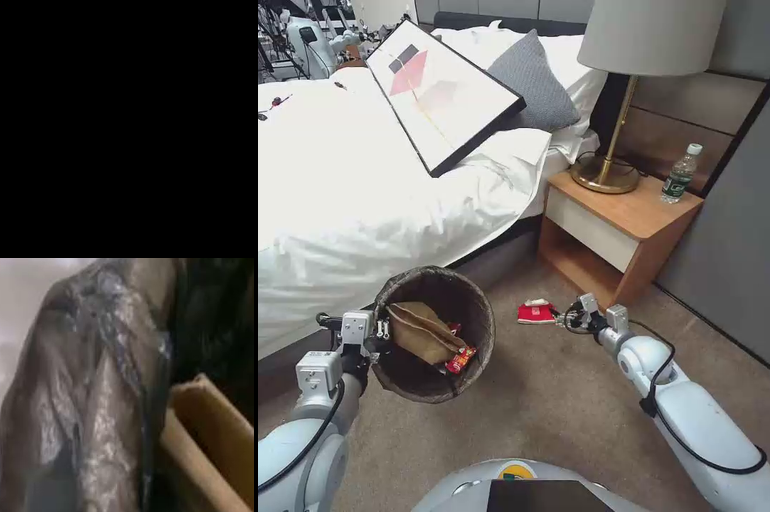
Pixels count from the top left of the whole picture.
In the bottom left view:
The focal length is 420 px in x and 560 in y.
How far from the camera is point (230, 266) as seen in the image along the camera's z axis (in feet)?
0.533

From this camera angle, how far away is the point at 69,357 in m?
0.132

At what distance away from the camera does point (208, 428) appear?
0.528 feet

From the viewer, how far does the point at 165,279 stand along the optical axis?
12.1 cm

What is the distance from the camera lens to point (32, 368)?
0.457ft

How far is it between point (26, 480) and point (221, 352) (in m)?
0.101

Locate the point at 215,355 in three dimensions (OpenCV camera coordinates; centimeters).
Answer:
(3.7, -0.9, 18.9)

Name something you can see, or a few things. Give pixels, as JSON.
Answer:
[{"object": "trash bin", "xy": [91, 397]}]

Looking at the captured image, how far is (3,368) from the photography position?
301 millimetres

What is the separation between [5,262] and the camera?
0.278 metres

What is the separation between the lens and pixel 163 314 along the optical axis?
0.120m

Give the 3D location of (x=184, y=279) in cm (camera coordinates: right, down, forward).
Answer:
(1.6, -2.2, 12.9)
